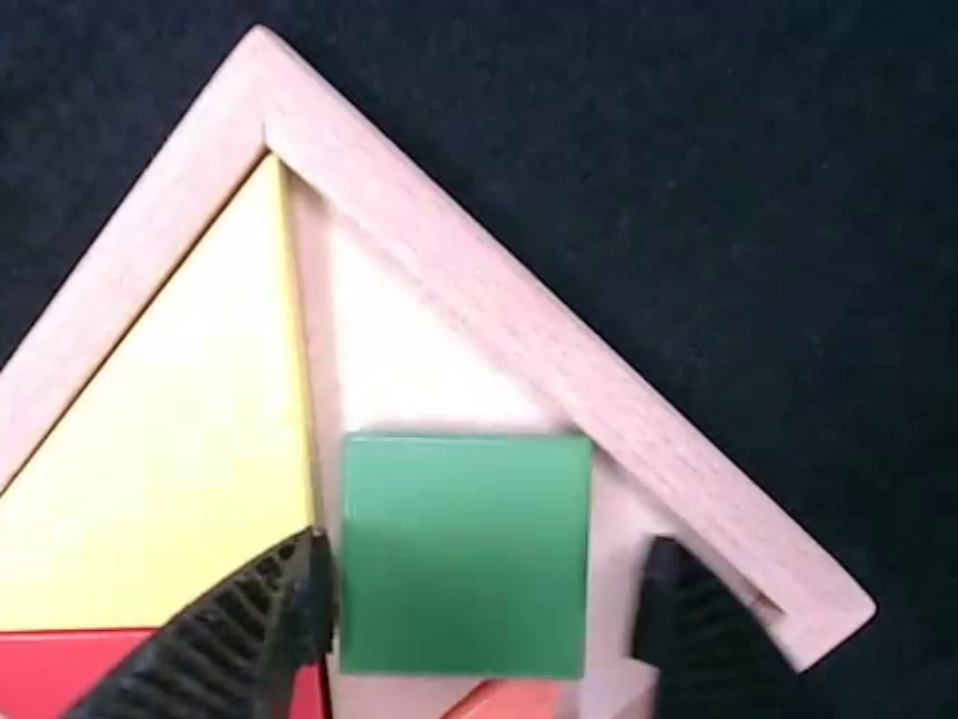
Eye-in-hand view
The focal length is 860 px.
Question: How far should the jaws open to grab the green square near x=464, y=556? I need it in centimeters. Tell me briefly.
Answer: 3.6 centimetres wide.

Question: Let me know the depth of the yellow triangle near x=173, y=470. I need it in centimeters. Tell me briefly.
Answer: 13.1 centimetres.

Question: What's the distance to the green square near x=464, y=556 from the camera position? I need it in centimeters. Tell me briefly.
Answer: Maybe 12.7 centimetres.

